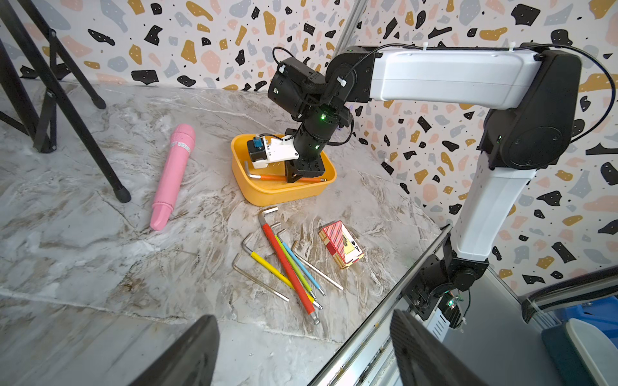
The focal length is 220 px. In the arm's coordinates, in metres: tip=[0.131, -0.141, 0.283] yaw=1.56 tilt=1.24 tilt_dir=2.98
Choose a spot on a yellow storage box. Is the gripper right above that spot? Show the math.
Yellow storage box: at (267, 197)
Spot straight below the gripper: (221, 379)
Gap right in the image: about 0.017 m
Gap up in the image: about 0.278 m
Image right, in the arm's axes = (cos(yaw), sin(yaw)) = (cos(1.56), sin(1.56)) = (0.011, 1.000)
Image up, in the arm's axes = (-sin(yaw), cos(yaw)) = (-1.000, 0.011)
Move = gap right * image right + gap up * image up = 0.017 * (0.011, 1.000) + 0.278 * (-1.000, 0.011) = (-0.278, 0.020) m
Goal = tip + move = (0.131, -0.141) + (-0.278, 0.020) = (-0.147, -0.121) m
Distance to move = sqrt((-0.278)^2 + 0.020^2) = 0.279 m
Lined up (within 0.02 m)? 0.279 >= 0.02, so no
